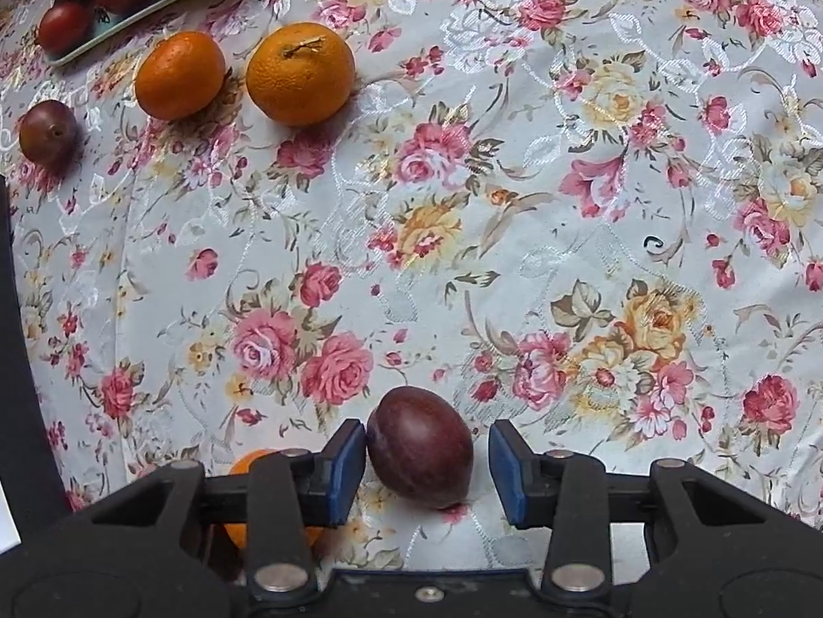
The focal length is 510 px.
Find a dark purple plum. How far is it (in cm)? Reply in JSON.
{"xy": [421, 446], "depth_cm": 12.9}
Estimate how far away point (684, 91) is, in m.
0.17
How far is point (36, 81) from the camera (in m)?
0.22
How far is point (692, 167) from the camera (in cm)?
16.9
